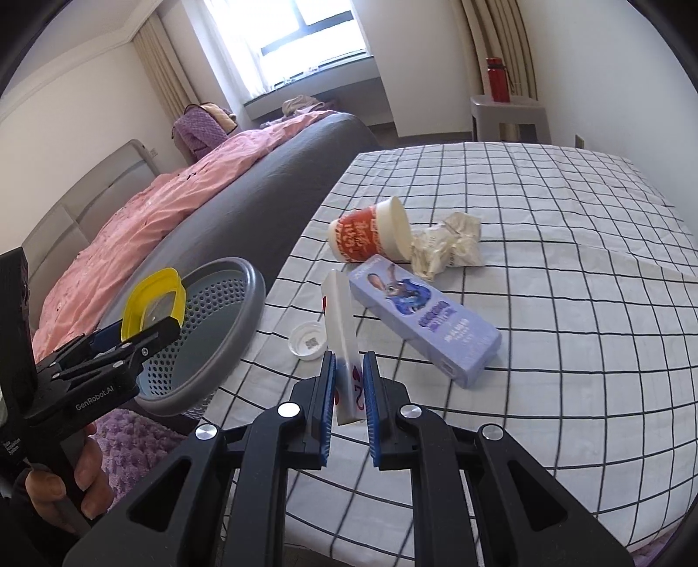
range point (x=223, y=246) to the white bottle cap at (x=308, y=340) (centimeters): 39
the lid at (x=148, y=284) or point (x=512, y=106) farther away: point (x=512, y=106)
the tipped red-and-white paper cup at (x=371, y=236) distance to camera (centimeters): 27
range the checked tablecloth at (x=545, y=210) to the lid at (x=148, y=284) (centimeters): 47
